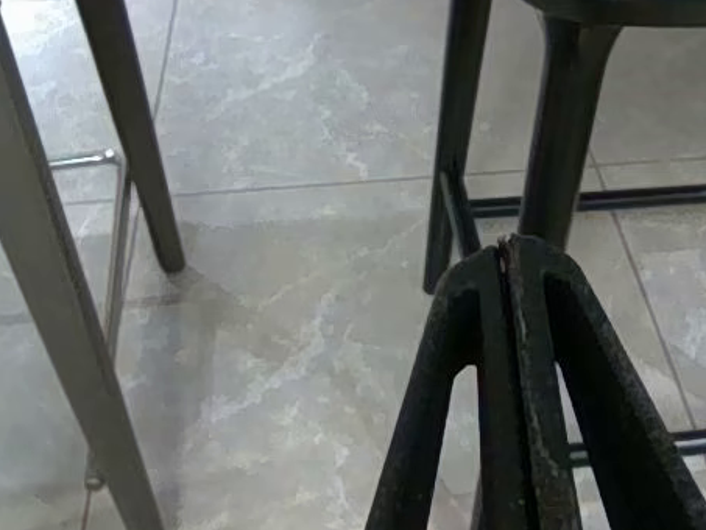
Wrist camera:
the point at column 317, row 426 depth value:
1.038 metres
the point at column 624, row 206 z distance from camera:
1.088 metres
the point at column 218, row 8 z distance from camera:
1.756 metres
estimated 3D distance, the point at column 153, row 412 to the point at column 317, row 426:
0.176 metres
